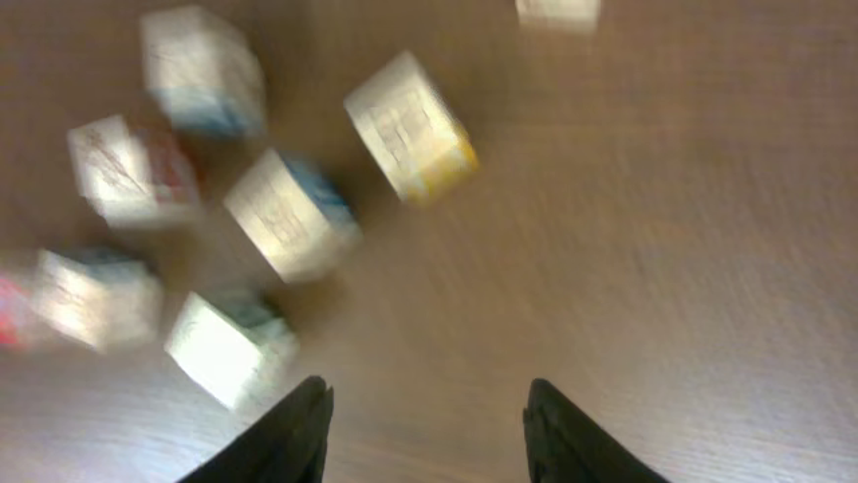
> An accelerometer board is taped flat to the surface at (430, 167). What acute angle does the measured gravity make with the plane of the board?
14°.
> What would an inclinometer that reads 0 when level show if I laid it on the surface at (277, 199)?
2°.
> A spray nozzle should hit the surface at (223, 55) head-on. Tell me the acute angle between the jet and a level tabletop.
3°.
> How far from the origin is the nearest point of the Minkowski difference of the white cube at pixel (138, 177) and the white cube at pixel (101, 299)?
12 millimetres.
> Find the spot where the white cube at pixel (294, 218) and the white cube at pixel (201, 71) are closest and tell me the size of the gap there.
10 millimetres.
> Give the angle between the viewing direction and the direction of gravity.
14°.
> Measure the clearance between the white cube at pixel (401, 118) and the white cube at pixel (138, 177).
83 millimetres.
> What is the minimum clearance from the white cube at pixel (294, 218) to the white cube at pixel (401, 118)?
24 millimetres.
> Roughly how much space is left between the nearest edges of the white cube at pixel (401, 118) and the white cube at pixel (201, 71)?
41 millimetres.
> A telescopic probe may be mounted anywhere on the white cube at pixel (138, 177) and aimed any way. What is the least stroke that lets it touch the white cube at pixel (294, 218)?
17 millimetres.
